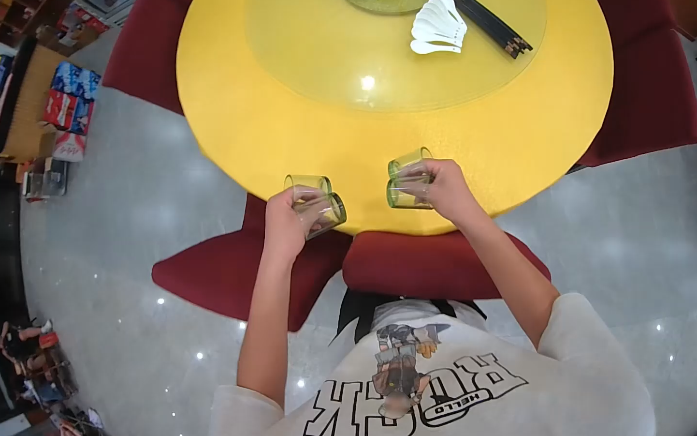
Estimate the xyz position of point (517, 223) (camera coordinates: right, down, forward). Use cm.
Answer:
(90.2, 3.5, 141.5)

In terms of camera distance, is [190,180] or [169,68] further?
[190,180]

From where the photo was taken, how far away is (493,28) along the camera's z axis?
61.9cm

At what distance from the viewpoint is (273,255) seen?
1.298 feet

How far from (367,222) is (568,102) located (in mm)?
643

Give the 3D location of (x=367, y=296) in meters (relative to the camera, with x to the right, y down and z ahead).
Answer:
(0.037, 0.155, 0.577)

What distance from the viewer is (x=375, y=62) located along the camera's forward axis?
2.304 ft

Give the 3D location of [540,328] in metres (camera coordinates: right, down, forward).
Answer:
(0.277, 0.165, 0.348)

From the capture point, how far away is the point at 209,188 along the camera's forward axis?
1734 millimetres

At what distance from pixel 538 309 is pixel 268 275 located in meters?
0.38

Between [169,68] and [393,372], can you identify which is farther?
[169,68]

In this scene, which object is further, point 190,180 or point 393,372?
point 190,180

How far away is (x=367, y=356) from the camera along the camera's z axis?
38.7 centimetres

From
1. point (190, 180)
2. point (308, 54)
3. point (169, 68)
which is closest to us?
point (308, 54)

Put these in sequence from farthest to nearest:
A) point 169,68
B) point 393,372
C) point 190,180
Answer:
point 190,180
point 169,68
point 393,372

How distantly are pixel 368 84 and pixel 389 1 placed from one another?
0.29 metres

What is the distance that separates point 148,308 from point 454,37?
2.46 m

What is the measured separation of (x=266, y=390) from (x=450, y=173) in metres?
0.42

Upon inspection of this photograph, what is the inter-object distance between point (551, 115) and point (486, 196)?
0.978ft

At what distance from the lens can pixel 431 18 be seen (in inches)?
25.08

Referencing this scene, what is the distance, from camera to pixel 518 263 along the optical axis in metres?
0.36

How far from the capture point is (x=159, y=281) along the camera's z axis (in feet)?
2.02

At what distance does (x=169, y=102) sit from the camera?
882 millimetres
